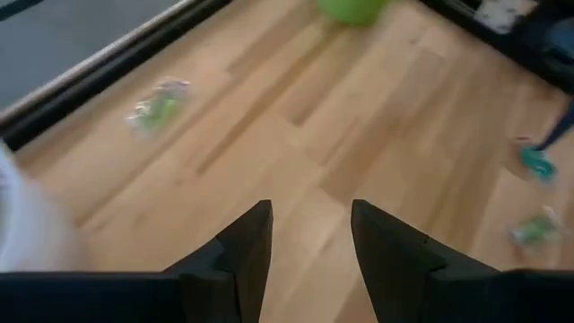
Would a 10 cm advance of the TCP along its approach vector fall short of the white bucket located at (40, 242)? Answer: no
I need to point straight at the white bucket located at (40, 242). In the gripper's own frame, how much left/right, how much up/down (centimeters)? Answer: left: 16.8 cm and down: 5.4 cm
